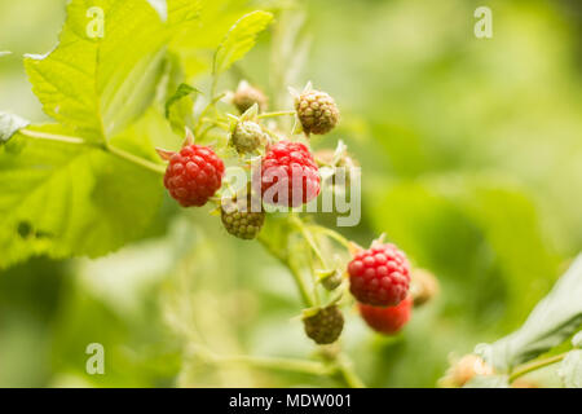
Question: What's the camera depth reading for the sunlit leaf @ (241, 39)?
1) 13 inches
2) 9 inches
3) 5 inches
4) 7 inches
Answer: 1) 13 inches

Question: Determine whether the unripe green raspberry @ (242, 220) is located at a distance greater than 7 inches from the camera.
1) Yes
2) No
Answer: 1) Yes

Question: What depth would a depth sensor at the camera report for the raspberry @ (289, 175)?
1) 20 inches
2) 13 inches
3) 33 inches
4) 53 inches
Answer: 2) 13 inches

